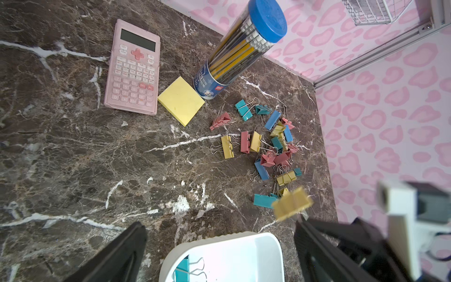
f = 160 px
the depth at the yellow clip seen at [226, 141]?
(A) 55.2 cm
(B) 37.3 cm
(B) 37.3 cm
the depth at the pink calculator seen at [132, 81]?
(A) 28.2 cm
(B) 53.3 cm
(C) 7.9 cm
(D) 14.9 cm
(A) 28.2 cm
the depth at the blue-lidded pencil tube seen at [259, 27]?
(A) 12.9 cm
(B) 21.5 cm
(B) 21.5 cm
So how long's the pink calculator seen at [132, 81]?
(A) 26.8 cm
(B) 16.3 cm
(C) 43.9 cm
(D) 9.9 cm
(B) 16.3 cm
